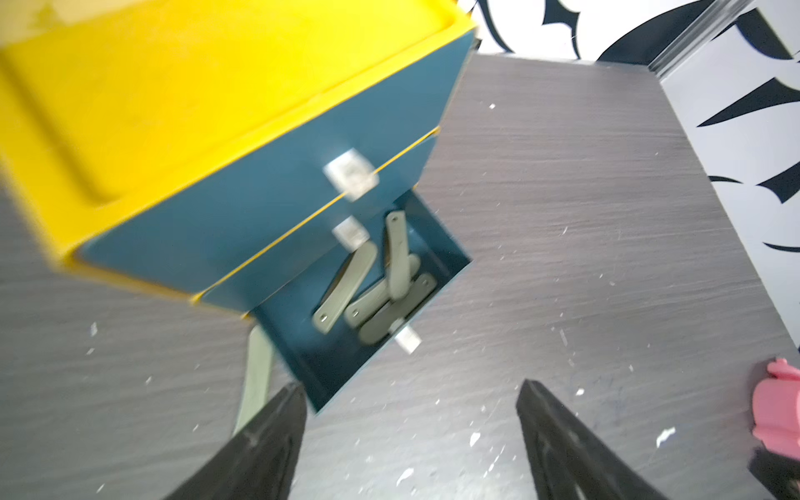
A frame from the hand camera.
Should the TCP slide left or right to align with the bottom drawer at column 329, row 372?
left
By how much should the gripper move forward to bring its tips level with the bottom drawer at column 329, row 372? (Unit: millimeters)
129
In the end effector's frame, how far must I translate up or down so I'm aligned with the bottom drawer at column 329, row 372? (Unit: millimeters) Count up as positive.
-145
